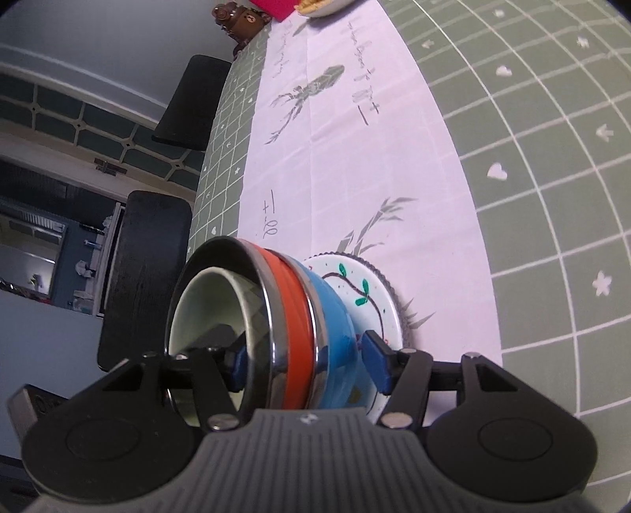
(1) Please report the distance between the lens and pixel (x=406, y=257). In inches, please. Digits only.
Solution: 8.5
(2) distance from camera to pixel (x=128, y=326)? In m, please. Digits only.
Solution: 0.539
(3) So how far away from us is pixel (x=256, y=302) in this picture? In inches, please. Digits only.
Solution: 4.8
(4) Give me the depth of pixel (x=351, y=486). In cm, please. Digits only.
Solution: 3.8
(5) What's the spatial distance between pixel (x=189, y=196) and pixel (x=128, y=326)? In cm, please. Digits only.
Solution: 168.2
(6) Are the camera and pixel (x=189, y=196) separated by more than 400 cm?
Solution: No.
